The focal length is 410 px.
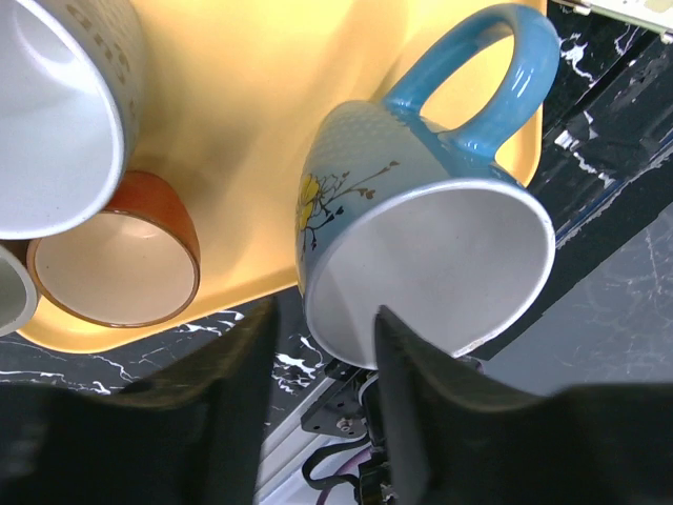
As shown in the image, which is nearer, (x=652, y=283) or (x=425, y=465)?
(x=425, y=465)

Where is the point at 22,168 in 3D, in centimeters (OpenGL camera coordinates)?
(-9.2, 2.6, -12.2)

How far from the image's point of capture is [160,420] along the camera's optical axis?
46 millimetres

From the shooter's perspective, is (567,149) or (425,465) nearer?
(425,465)

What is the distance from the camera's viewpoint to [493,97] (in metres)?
0.117

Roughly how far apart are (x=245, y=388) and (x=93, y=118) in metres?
0.126

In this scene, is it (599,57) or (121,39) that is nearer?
(121,39)

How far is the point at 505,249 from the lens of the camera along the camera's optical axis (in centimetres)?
14.4

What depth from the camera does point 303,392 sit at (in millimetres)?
351

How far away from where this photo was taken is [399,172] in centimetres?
11.2

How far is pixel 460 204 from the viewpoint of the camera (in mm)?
156

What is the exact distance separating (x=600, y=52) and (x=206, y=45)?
187 millimetres

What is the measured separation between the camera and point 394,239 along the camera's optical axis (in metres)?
0.181

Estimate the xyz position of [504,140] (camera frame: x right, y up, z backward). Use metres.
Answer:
(0.052, 0.034, -0.122)

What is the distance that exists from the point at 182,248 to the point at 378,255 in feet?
0.272

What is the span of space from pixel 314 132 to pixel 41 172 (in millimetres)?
117

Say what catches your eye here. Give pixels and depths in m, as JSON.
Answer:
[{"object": "orange-brown cup", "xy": [116, 263], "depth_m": 0.189}, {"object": "light blue cup", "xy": [421, 210], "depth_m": 0.175}, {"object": "white cup", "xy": [53, 116], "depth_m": 0.147}]

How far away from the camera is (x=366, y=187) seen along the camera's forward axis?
114 millimetres
